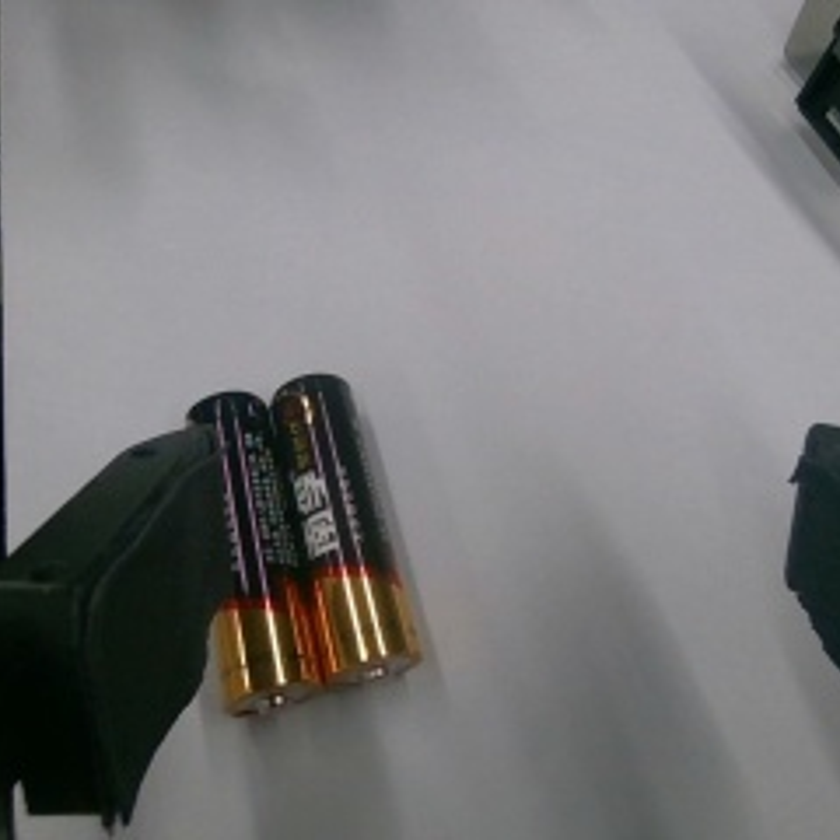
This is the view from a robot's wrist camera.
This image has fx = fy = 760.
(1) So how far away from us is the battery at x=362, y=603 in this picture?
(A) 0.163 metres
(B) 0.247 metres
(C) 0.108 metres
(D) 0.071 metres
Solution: C
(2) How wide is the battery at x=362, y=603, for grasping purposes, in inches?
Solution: 0.5 inches
